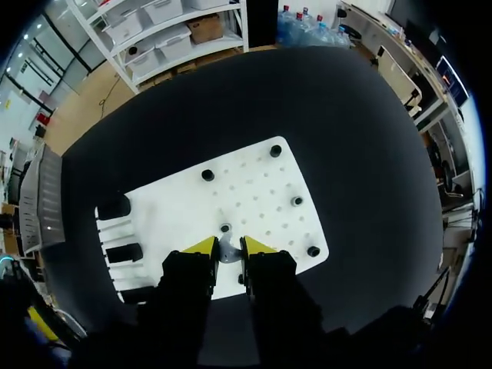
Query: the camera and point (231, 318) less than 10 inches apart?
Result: Yes
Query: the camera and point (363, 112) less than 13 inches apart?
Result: Yes
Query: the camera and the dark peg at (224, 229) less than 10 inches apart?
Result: Yes
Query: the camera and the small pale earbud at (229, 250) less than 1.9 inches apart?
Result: No
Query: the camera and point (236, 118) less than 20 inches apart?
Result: Yes
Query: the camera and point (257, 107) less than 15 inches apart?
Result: Yes
